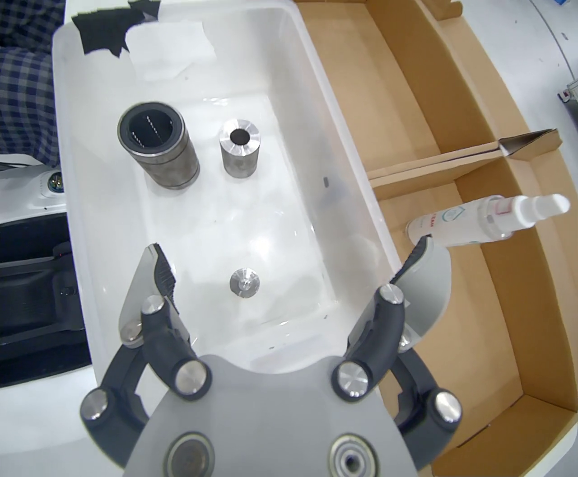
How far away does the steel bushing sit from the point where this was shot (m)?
0.194

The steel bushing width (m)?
0.034

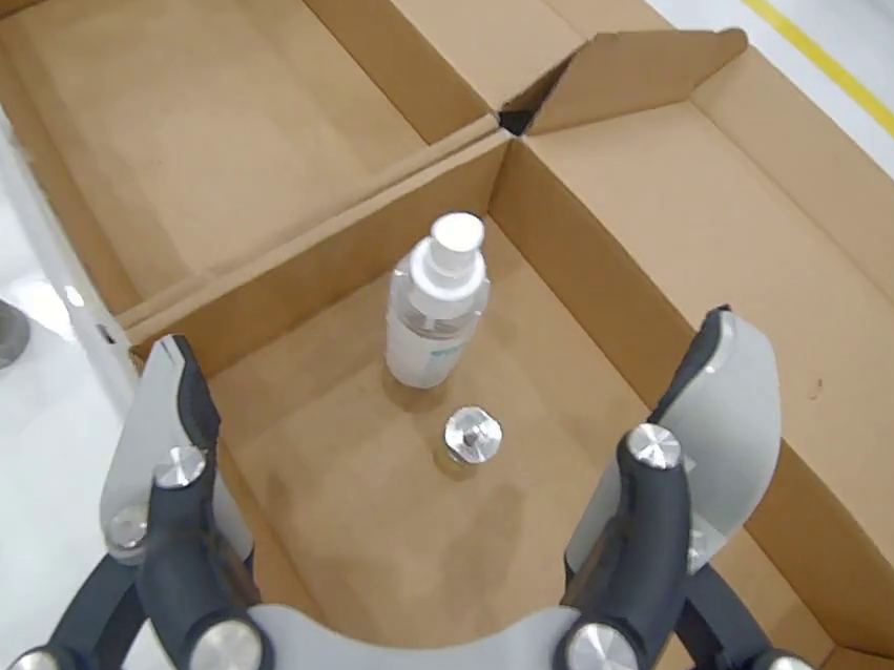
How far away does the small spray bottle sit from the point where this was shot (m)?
0.180

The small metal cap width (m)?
0.030

